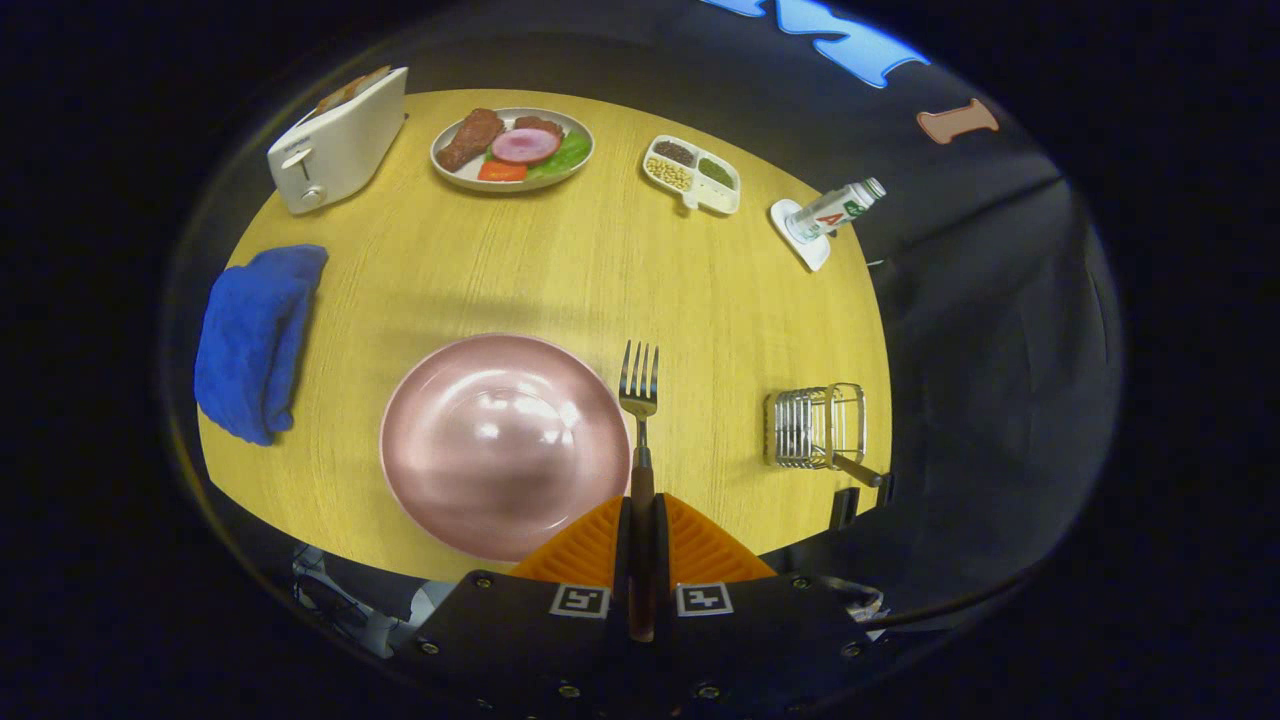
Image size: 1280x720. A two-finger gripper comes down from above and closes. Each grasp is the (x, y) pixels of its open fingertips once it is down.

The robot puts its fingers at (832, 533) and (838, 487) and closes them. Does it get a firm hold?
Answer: Yes

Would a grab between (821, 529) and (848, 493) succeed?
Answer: No

